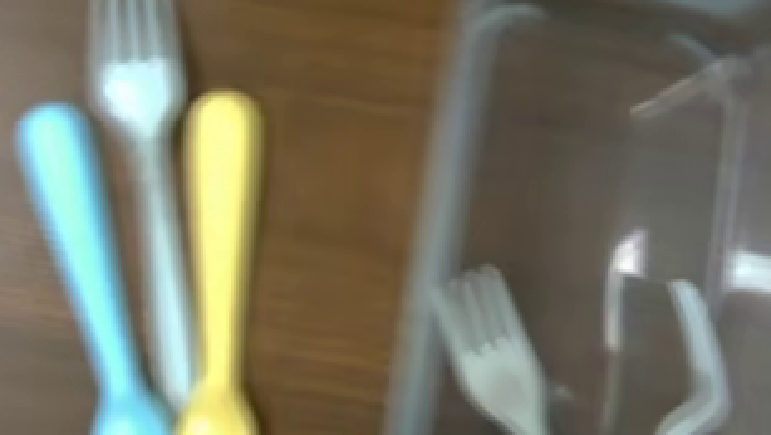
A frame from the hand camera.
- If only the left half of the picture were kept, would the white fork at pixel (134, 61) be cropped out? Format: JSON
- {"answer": "no"}
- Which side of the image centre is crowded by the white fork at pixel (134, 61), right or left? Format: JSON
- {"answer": "left"}
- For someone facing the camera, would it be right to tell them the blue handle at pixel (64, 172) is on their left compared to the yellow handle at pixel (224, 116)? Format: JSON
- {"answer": "no"}
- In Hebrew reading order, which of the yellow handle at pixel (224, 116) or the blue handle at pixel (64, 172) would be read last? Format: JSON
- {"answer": "the blue handle"}
